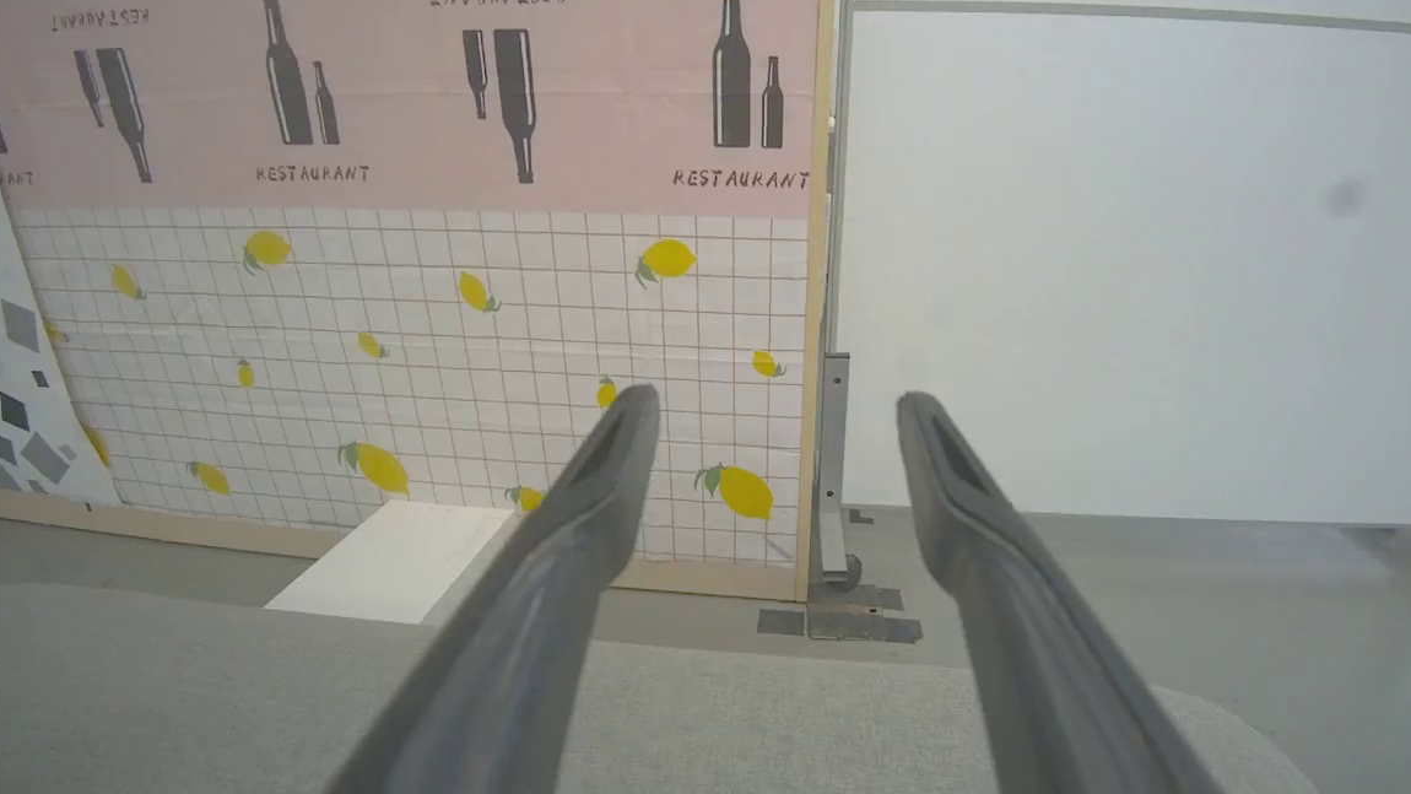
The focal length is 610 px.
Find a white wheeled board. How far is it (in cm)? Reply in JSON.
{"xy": [1190, 268], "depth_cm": 92.3}
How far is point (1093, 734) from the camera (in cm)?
5.7
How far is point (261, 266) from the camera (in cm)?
87.5
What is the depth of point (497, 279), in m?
0.849
